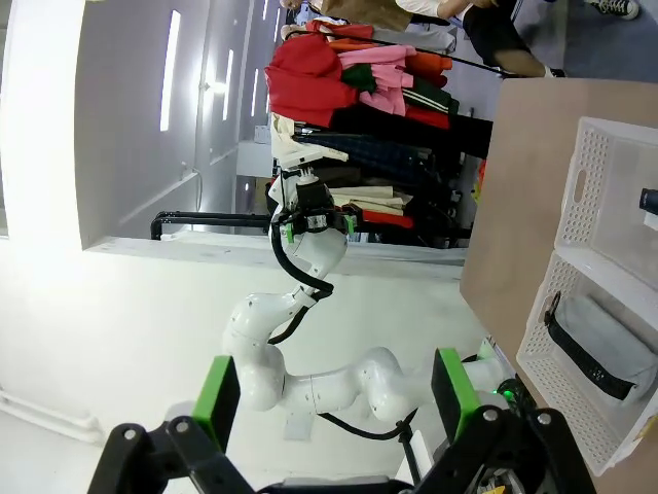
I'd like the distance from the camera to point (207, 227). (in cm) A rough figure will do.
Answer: 296 centimeters
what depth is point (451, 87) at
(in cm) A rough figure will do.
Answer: 291 centimeters
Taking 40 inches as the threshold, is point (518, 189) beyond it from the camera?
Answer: No
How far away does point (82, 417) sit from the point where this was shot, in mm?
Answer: 2226 millimeters
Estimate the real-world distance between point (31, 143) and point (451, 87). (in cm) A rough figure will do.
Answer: 315 centimeters
